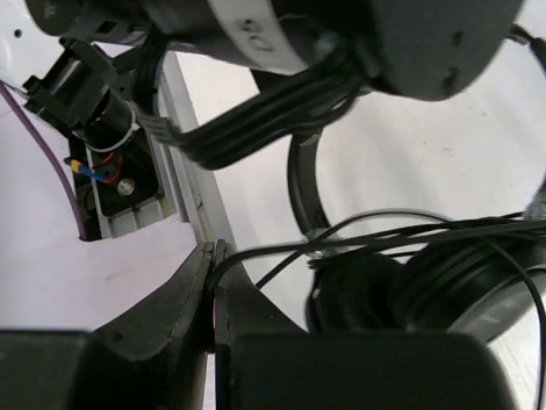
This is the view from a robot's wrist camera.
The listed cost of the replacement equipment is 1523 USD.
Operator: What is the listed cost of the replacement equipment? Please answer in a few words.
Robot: 1523 USD
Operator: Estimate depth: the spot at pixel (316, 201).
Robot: 279 millimeters
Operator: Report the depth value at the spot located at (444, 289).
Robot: 196 millimeters
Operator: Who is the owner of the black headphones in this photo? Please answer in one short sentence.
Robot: The photo does not show who owns the headphones, so this cannot be determined.
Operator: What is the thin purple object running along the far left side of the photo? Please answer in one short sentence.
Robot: It is a purple cable.
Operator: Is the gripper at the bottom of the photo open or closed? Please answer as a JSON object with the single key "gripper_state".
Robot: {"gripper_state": "closed"}
